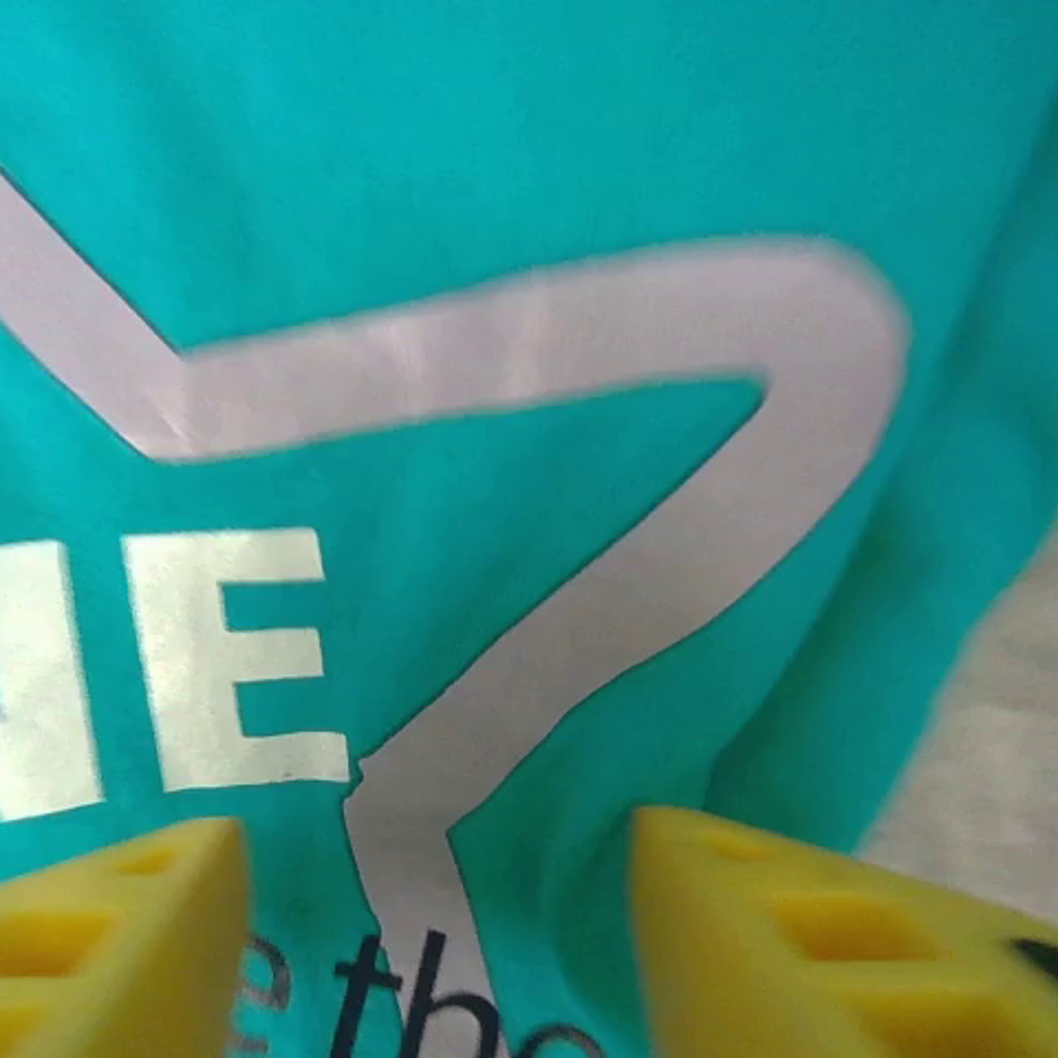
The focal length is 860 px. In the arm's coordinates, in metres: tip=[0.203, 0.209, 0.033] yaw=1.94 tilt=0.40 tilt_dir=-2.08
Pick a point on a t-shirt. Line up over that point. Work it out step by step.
T-shirt: pixel (419, 439)
Spot straight below the gripper: (459, 818)
Error right in the image ~ -0.005 m
Error up in the image ~ 0.045 m
Image right, in the arm's axes = (cos(yaw), sin(yaw)) = (cos(1.94), sin(1.94)) = (-0.361, 0.933)
Image up, in the arm's axes = (-sin(yaw), cos(yaw)) = (-0.933, -0.361)
Move = error right * image right + error up * image up = -0.005 * (-0.361, 0.933) + 0.045 * (-0.933, -0.361) = (-0.040, -0.021) m
Target = tip + move = (0.203, 0.209) + (-0.040, -0.021) = (0.163, 0.188) m
Length of the move = sqrt((-0.040)**2 + (-0.021)**2) = 0.045 m
Lined up to begin with (within 0.02 m)? 0.045 >= 0.02, so no
